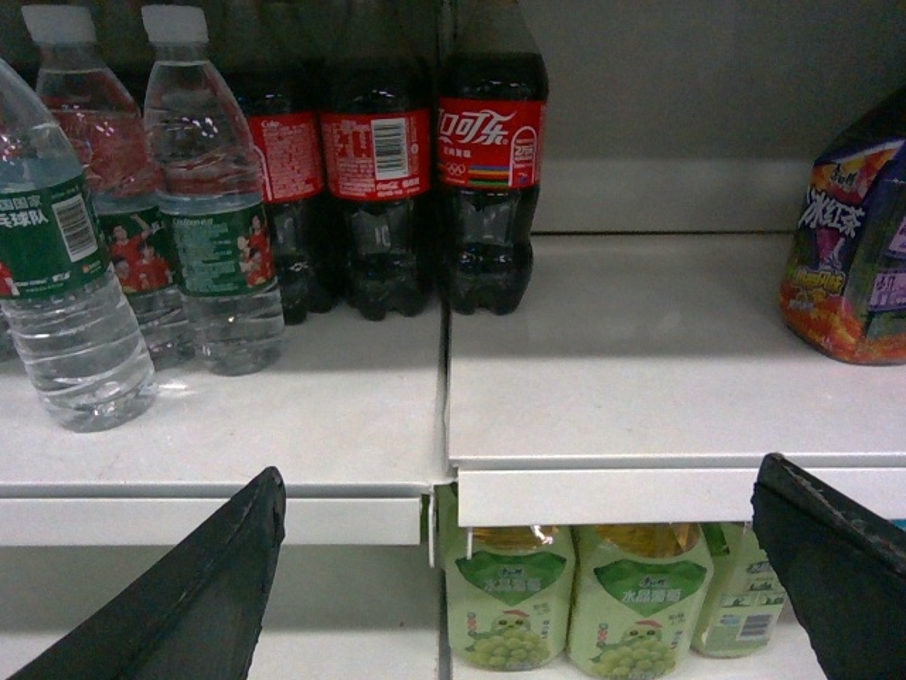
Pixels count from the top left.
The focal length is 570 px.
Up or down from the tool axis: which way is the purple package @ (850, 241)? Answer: Down.
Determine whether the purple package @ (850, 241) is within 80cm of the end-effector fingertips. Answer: Yes.
